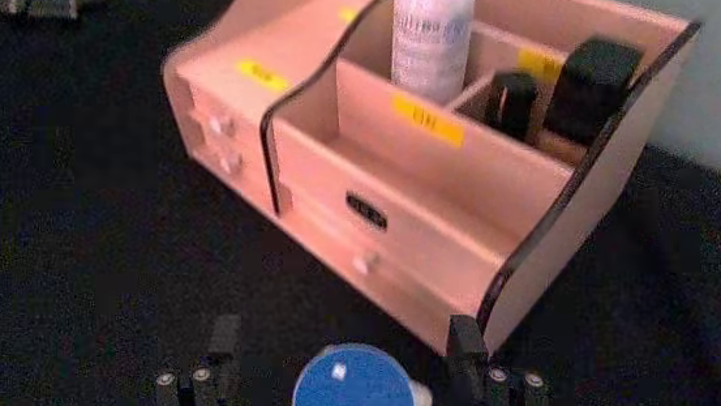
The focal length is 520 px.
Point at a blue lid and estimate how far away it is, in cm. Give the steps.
Position in the image: (352, 389)
Endpoints: (294, 392), (411, 391)
Size in the image = √((411 - 294)² + (392 - 391)²) = 117 px
Real size ≈ 4.9 cm
Distance from the camera = focal length × real size / size in the image = 520 × 4.9 / 117 = 21.8 cm
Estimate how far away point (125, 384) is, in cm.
29.2
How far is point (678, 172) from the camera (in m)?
0.379
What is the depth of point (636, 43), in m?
0.296
